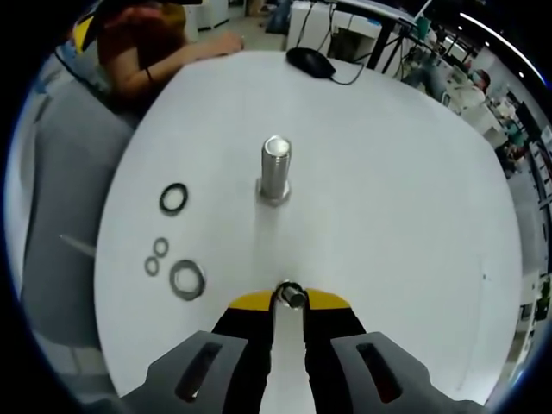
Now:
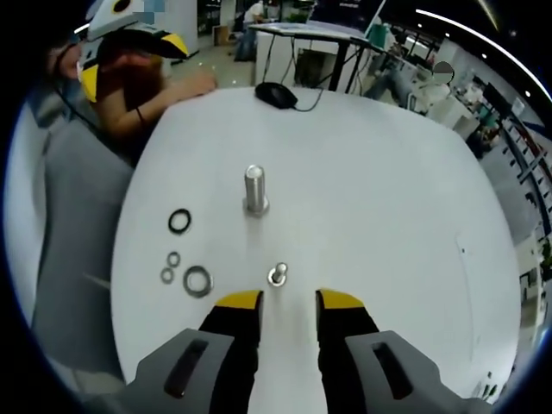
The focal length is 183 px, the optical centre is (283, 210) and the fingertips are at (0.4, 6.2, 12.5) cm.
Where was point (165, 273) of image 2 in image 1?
[150, 263]
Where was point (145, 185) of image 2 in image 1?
[143, 151]
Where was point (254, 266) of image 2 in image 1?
[262, 267]
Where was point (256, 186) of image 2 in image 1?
[277, 166]
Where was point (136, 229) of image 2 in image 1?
[125, 204]
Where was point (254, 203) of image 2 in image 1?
[270, 188]
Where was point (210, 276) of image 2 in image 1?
[203, 274]
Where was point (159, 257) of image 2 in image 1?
[145, 242]
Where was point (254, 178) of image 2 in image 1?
[275, 156]
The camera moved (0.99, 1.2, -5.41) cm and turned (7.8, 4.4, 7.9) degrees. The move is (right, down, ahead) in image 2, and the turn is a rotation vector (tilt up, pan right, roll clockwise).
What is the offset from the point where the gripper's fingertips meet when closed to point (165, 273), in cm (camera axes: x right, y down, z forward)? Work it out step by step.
Same point in image 1: (150, 263)
Lens distortion: large, but it has little effect on this depth
Corrected for the turn = (150, 263) rotated by (-7.8, -4.4, -7.9) degrees = (130, 317)
Parallax in y = 317 - 273 = 44 px
Pixels from centre = 317 - 210 = 107 px
Depth = (focal length * move down - pixels from centre * move ahead) / parallax = (183 * 1.2 - 107 * (-5.41)) / 44 = (219.6 - (-578.87)) / 44 = 798.47 / 44 = 18.1 cm
Right of the camera ~ -14.3 cm
Down from the camera ~ 7.8 cm
From the fingertips = (right, down, depth) - fingertips = (-14.3, 7.8, 18.1) - (0.4, 6.2, 12.5) = (-14.7, 1.6, 5.6) cm
Would the fingertips close on that exact spot? no
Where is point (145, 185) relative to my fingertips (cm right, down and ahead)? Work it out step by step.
Same point in image 1: (143, 151)
Lens distortion: too large to triangulate
Depth ~ 22.7 cm
Right of the camera ~ -21.7 cm
Down from the camera ~ -3.9 cm
From the fingertips = (right, down, depth) - fingertips = (-21.7, -3.9, 22.7) - (0.4, 6.2, 12.5) = (-22.1, -10.1, 10.2) cm
Would the fingertips close on that exact spot? no
